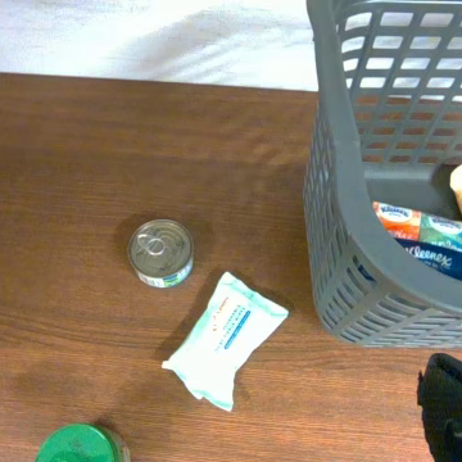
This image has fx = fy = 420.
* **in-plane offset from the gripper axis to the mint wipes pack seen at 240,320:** 0.9 inches to the right, 8.3 inches down.
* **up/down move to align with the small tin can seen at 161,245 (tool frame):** 6.1 inches down.
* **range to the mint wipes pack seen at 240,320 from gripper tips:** 14.2 inches.
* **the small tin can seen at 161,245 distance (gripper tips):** 15.6 inches.
